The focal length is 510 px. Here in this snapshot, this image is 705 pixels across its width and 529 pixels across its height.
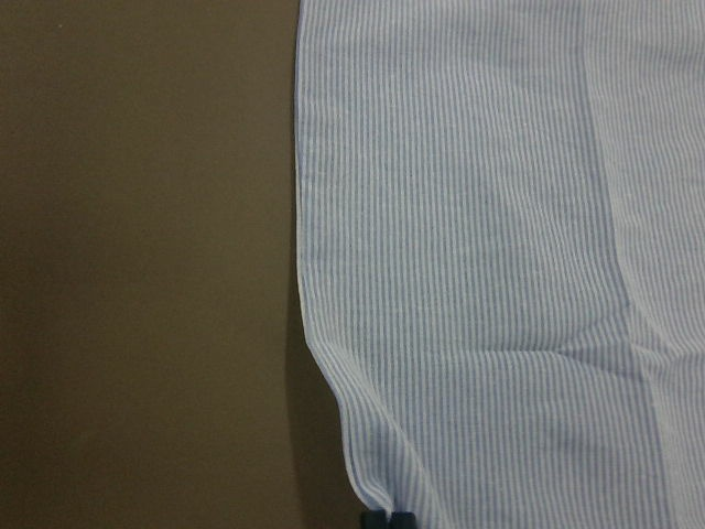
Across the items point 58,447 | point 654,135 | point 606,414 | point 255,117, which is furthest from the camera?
point 654,135

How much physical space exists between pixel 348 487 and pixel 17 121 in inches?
7.36

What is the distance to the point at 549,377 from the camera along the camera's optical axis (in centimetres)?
19.4

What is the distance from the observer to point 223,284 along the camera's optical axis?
191 millimetres

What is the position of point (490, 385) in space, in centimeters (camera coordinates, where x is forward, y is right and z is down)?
(19.1, 5.1, 4.4)

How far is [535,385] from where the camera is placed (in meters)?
0.19

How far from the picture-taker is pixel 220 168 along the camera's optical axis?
0.669 ft

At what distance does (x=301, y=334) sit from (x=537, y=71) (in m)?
0.16

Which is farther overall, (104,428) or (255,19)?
(255,19)

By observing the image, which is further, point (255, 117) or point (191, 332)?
point (255, 117)

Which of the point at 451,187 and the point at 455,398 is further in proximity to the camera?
the point at 451,187

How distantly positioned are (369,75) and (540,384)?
5.74 inches

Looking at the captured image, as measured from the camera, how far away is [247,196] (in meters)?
0.20

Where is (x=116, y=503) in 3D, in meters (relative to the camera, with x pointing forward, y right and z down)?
(0.167, -0.077, 0.077)

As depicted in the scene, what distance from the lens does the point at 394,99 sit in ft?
0.73

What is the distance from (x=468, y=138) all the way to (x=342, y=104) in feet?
0.18

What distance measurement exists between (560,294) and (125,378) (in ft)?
0.54

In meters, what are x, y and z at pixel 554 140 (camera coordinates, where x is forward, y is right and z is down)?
(0.226, 0.089, -0.056)

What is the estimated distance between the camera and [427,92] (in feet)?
0.74

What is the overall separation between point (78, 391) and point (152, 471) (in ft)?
0.12

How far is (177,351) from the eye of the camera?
182 mm

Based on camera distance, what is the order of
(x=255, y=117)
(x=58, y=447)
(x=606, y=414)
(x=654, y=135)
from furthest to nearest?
(x=654, y=135) > (x=255, y=117) > (x=606, y=414) > (x=58, y=447)

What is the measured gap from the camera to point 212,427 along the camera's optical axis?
0.18 metres
